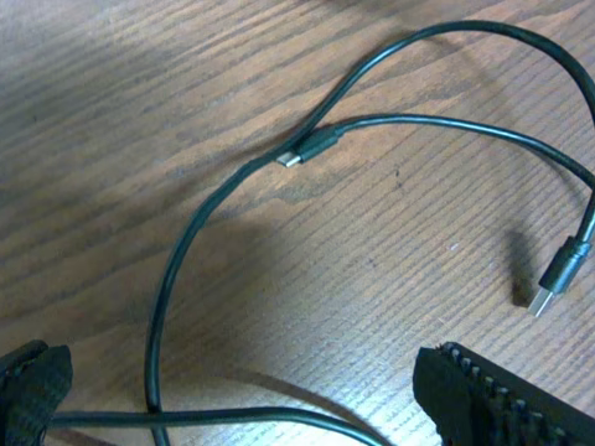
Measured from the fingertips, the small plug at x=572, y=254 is 15.1 centimeters away.
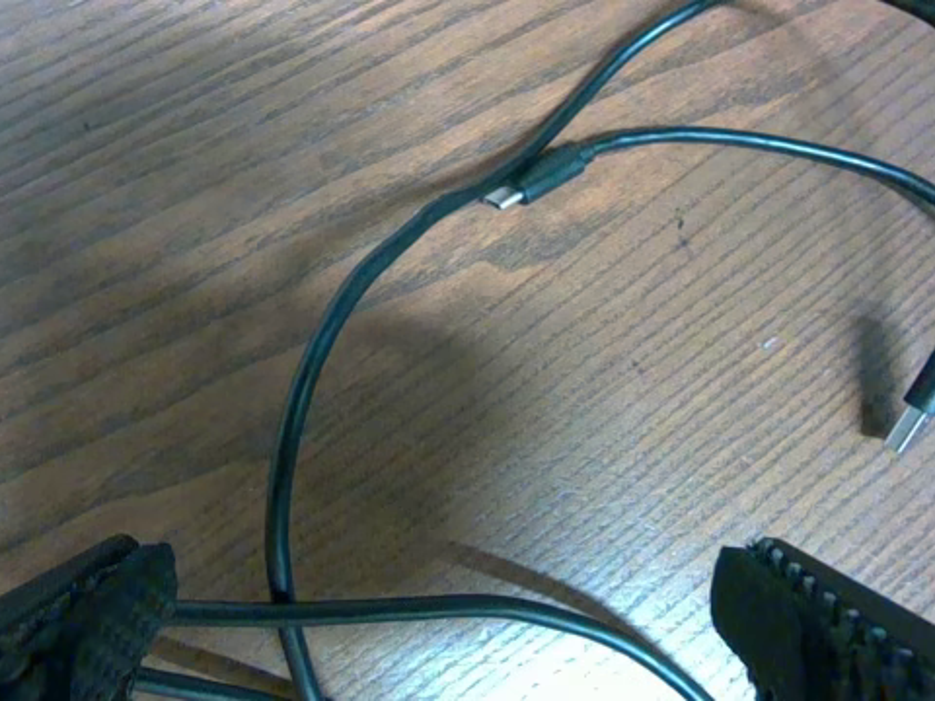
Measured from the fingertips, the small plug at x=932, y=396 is 13.9 centimeters away.
